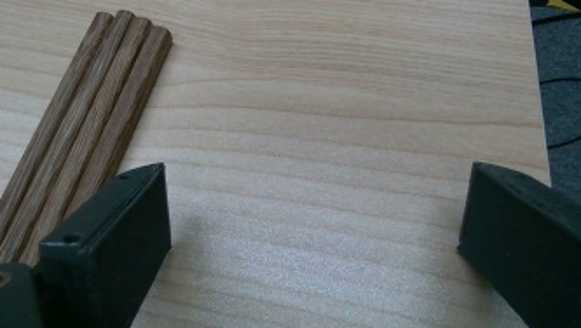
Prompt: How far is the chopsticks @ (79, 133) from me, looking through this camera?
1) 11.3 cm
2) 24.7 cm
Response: 1) 11.3 cm

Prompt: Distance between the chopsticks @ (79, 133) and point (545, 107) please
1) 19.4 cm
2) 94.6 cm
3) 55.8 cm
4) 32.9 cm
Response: 2) 94.6 cm

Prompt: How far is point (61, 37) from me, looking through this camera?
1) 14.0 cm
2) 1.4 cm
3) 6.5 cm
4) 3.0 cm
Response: 1) 14.0 cm

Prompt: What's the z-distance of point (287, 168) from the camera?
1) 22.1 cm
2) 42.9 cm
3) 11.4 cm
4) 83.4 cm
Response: 3) 11.4 cm

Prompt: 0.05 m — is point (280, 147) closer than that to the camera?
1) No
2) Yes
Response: 1) No

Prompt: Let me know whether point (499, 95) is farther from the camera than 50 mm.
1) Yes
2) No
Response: 1) Yes

